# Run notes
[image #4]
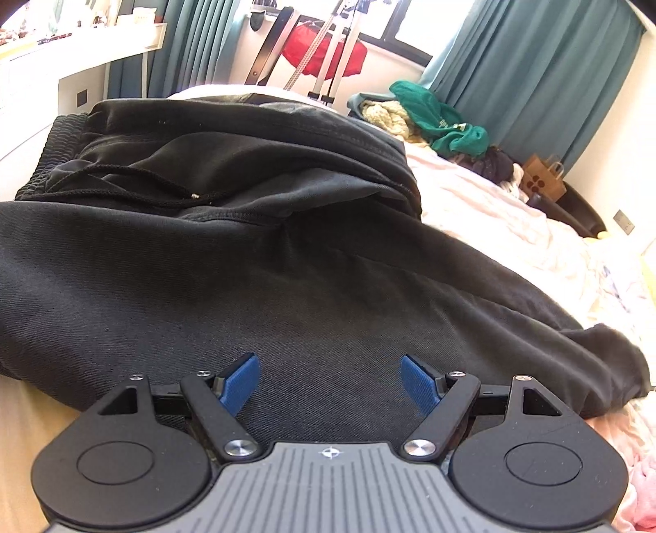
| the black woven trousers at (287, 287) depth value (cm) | 24.3 |
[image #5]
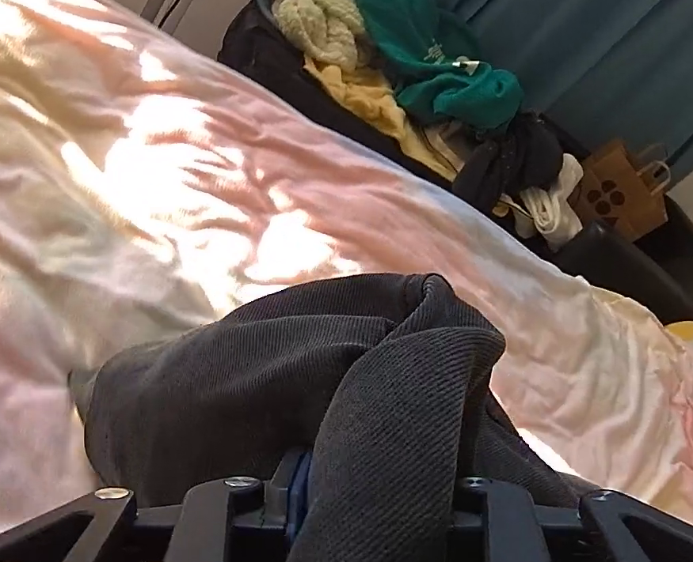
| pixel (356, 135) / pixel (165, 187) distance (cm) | 85.0 |
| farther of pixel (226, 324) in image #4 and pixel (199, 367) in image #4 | pixel (226, 324) in image #4 |
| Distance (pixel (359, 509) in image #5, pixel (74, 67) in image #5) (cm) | 44.6 |
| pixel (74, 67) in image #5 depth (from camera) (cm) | 41.9 |
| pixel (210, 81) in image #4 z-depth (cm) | 135.5 |
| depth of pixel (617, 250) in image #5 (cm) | 122.5 |
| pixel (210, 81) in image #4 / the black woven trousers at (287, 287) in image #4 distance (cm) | 172.6 |
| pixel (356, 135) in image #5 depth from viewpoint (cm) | 121.9 |
